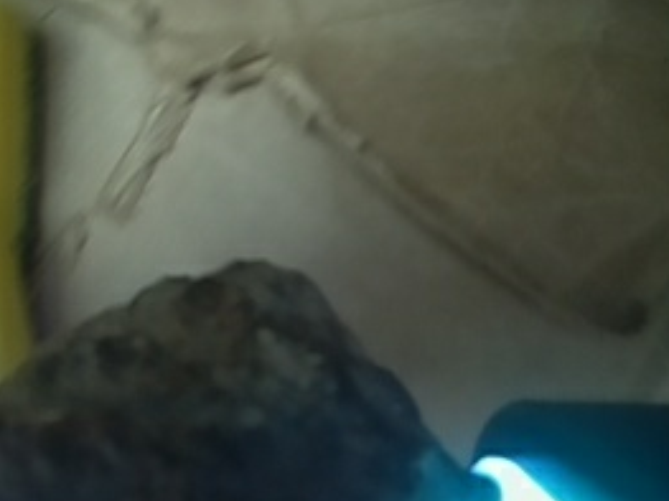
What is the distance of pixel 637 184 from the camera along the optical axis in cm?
14.3

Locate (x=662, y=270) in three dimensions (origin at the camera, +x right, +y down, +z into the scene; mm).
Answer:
(51, 3, 144)

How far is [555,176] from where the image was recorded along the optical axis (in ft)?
0.461

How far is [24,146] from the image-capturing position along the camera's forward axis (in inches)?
4.61

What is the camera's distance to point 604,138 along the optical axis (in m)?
0.142

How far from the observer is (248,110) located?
0.134m

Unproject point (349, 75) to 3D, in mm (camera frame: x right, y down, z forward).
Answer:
(3, -28, 136)

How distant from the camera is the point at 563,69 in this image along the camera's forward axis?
14.3 centimetres

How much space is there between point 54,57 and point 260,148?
37 millimetres

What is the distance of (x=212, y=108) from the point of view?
0.438 ft

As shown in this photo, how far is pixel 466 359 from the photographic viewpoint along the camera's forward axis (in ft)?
0.466

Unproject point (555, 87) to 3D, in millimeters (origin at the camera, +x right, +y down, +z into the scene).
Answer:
(35, -26, 142)

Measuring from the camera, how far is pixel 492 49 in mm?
141

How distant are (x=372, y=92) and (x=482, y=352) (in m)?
0.045
